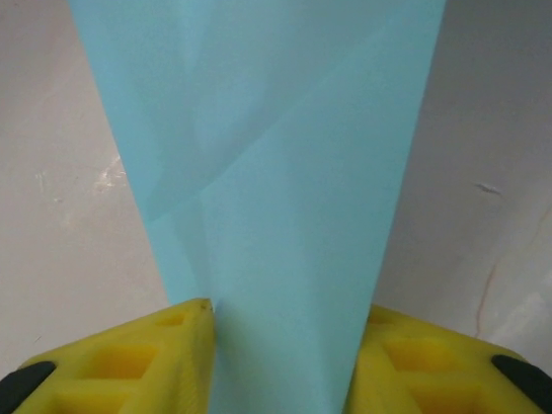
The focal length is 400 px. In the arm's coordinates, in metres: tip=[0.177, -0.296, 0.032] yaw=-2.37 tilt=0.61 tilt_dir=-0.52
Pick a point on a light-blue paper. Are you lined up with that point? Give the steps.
Light-blue paper: pixel (260, 64)
Spot straight below the gripper: (271, 318)
Error right in the image ≈ -0.004 m
Error up in the image ≈ 0.067 m
Image right, in the arm's axes = (cos(yaw), sin(yaw)) = (cos(-2.37), sin(-2.37)) = (-0.717, -0.697)
Image up, in the arm's axes = (-sin(yaw), cos(yaw)) = (0.697, -0.717)
Move = error right × image right + error up × image up = -0.004 × (-0.717, -0.697) + 0.067 × (0.697, -0.717) = (0.050, -0.045) m
New position = tip + move = (0.177, -0.296) + (0.050, -0.045) = (0.227, -0.341) m
Length of the move = √(0.050² + (-0.045)²) = 0.067 m
Lined up (within 0.02 m)? 0.067 ≥ 0.02, so no
